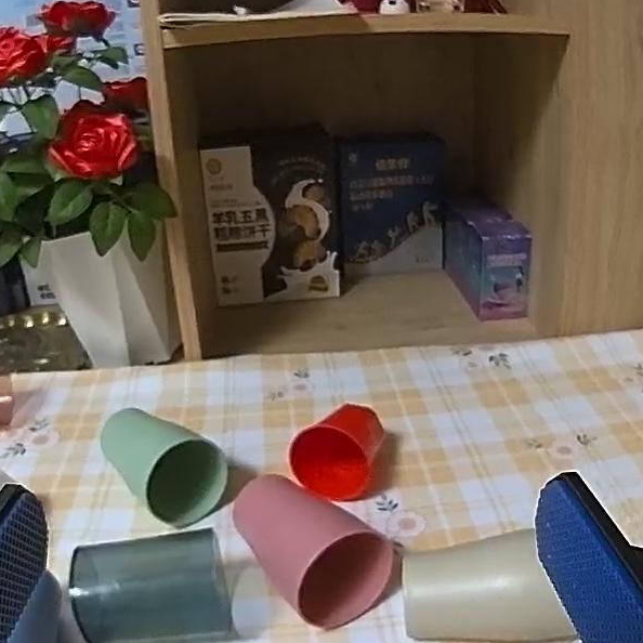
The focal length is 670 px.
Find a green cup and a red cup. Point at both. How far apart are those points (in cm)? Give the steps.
Green cup: pixel (148, 455), depth ≈ 46.7 cm
Red cup: pixel (336, 449), depth ≈ 52.4 cm
Gap across the image ≈ 13.8 cm
Depth gap = 52.4 - 46.7 = 5.7 cm
Distance = sqrt(gap across the image^2 + depth gap^2) = sqrt(13.8^2 + 5.7^2) = 14.9 cm
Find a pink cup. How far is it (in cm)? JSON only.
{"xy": [329, 587], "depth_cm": 41.3}
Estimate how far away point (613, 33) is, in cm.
58.3
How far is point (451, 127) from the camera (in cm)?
95.8
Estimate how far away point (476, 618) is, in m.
0.34
